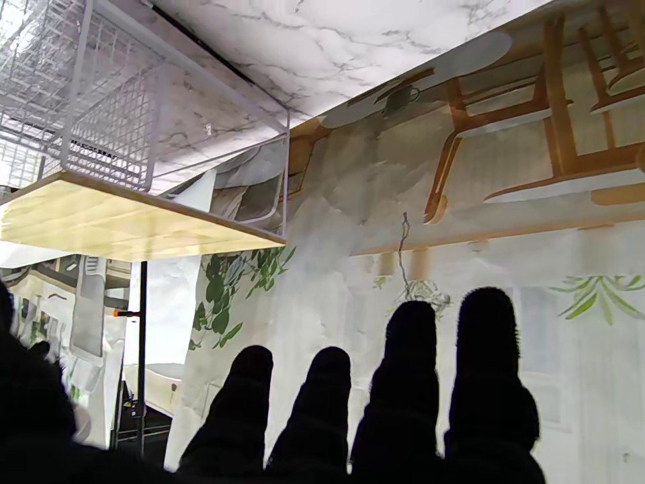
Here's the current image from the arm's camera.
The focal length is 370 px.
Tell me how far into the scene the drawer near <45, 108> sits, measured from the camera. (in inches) 19.1 inches
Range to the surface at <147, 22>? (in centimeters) 33.9 centimeters
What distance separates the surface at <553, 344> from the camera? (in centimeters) 40.5 centimeters
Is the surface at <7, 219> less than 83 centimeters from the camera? Yes
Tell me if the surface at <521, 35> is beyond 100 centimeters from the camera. No
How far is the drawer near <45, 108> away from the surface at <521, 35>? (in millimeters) 714 millimeters
